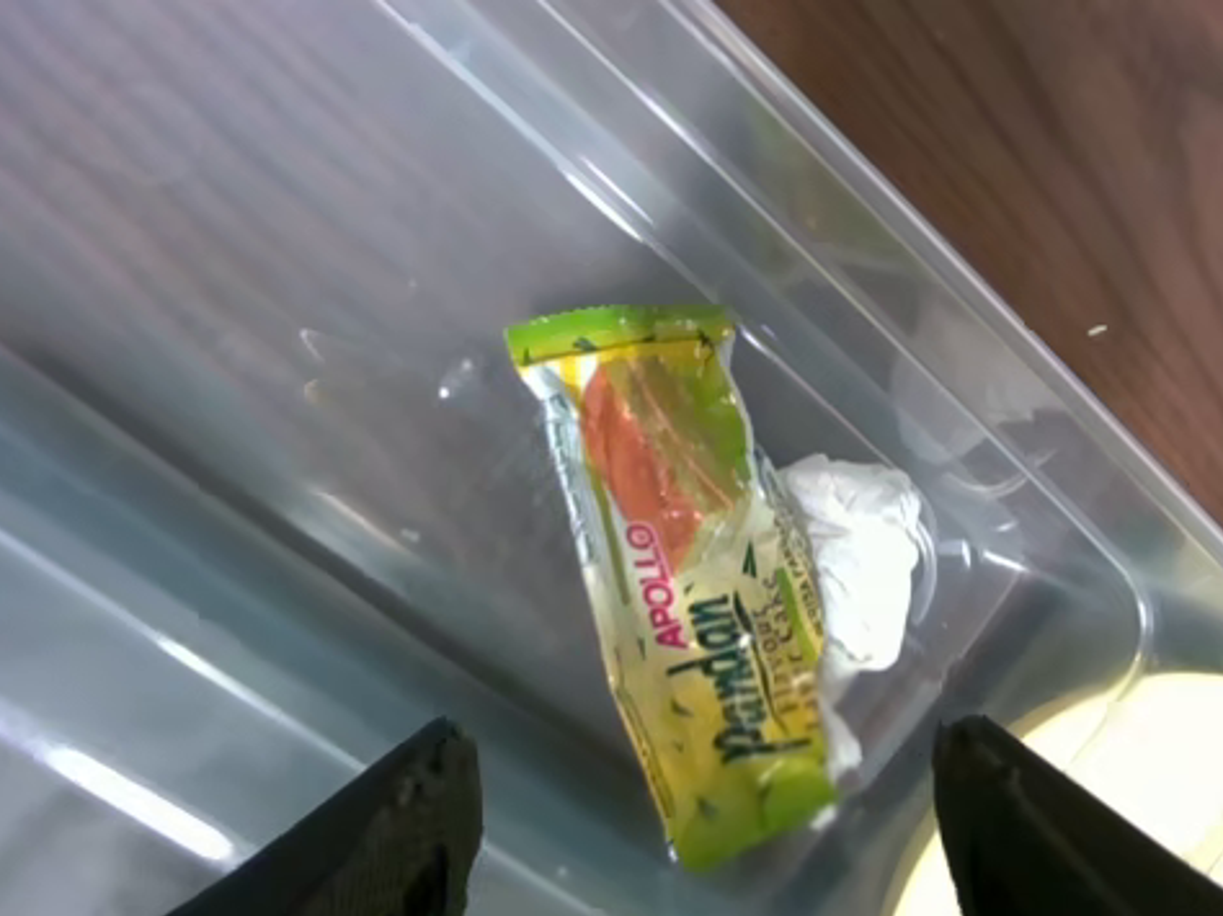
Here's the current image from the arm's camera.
### Length of the green-and-yellow wrapper? Roughly is fine.
about 13 centimetres

### Measure the width of the green-and-yellow wrapper from the image. Roughly is fine.
about 5 centimetres

### How far does the green-and-yellow wrapper lie from the point of view of this shot? Roughly is fine.
about 20 centimetres

### What is the distance between the green-and-yellow wrapper seen at column 682, row 581 and the crumpled white paper scrap seen at column 863, row 558, measured point to point? Roughly is fine.
about 5 centimetres

